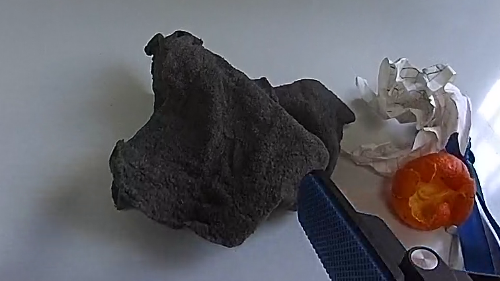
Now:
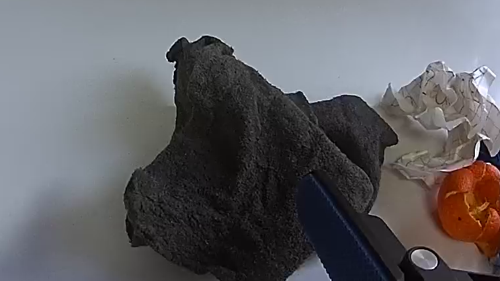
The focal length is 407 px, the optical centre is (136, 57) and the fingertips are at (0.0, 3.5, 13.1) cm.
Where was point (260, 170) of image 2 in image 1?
[227, 140]
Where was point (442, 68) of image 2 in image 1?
[403, 64]
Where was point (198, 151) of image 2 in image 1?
[173, 126]
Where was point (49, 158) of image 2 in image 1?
[41, 140]
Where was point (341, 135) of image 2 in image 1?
[300, 110]
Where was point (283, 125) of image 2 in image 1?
[246, 101]
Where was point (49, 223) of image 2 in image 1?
[43, 205]
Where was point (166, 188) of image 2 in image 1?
[146, 157]
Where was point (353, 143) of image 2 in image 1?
[311, 117]
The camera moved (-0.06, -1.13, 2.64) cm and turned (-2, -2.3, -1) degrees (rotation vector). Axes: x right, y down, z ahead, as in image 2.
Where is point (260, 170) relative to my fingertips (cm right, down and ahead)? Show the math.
Match in image 1: (227, 140)
Lens distortion: too large to triangulate
Depth by eye: about 13.4 cm
Right of the camera: about 4.4 cm
Down from the camera: about 4.0 cm
From the fingertips = (right, down, depth) - fingertips = (4.4, 4.0, 13.4) - (0.0, 3.5, 13.1) = (4.4, 0.5, 0.3) cm
Between the fingers? maybe
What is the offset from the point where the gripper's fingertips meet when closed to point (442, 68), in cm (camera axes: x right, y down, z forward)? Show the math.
Match in image 1: (403, 64)
Lens distortion: too large to triangulate
Depth by eye: about 14.6 cm
Right of the camera: about 13.9 cm
Down from the camera: about 0.5 cm
From the fingertips = (right, down, depth) - fingertips = (13.9, 0.5, 14.6) - (0.0, 3.5, 13.1) = (13.9, -3.0, 1.5) cm
Between the fingers? no
